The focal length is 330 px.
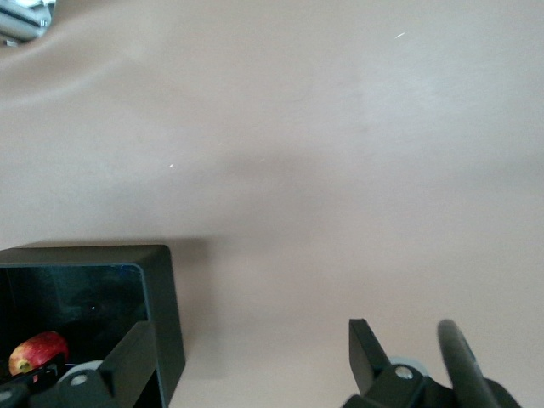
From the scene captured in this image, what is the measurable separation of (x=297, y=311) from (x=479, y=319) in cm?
27.4

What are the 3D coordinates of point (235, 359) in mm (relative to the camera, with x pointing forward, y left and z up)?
(561, 67, -265)

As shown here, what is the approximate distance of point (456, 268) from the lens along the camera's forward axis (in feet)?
1.56

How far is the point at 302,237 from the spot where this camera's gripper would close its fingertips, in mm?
339

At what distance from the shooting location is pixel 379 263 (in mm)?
491

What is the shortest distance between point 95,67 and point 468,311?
666 mm

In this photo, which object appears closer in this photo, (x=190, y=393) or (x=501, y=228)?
(x=501, y=228)

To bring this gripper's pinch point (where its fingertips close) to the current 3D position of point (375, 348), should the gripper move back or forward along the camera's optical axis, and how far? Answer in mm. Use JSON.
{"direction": "back", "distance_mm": 43}

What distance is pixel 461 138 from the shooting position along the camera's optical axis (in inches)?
17.29

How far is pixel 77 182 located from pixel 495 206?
632 mm

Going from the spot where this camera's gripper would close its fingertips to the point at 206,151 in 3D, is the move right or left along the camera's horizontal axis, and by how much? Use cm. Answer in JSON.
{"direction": "left", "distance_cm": 8.9}

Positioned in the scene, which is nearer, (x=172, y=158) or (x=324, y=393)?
(x=172, y=158)

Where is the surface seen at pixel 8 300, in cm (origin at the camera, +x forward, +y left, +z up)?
(55.6, 45.4, -16.2)

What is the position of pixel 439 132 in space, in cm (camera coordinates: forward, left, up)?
(44.1, -22.3, 9.9)

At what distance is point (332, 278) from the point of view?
1.660 ft

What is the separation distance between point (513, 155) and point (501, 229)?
0.337ft

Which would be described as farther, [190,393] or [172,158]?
[190,393]

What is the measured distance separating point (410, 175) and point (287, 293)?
0.840 feet

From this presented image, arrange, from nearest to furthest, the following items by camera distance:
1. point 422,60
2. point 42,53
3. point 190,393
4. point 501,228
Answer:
point 422,60 < point 501,228 < point 42,53 < point 190,393

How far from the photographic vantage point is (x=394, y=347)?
0.52 meters

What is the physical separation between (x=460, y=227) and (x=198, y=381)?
50.2cm

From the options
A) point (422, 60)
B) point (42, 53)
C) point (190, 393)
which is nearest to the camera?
point (422, 60)

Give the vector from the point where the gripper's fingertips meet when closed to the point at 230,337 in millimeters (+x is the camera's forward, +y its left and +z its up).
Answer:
(389, 62, -162)

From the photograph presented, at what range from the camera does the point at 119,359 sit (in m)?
0.12

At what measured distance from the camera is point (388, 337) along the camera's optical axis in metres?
0.51

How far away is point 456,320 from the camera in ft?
1.61

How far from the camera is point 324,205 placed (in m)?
0.48
